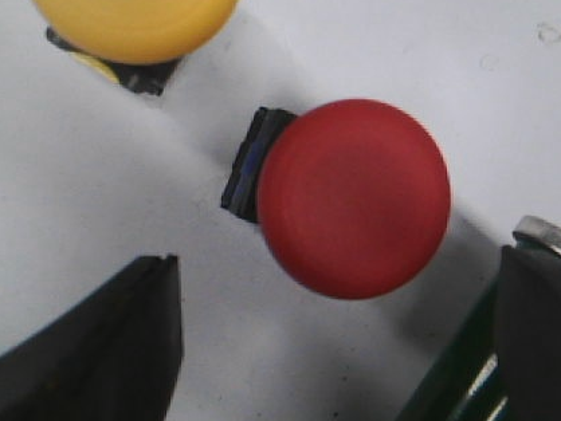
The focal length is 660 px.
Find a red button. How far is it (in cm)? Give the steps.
Location: (354, 193)
Edge pixels: (310, 111), (397, 285)
Apparent size = √((397 - 310)² + (285 - 111)²) = 195 px
True size ≈ 3.8 cm
Depth = focal length × true size / apparent size = 660 × 3.8 / 195 = 12.9 cm
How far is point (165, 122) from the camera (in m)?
0.188
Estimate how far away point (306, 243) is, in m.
0.122
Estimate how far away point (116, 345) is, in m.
0.088
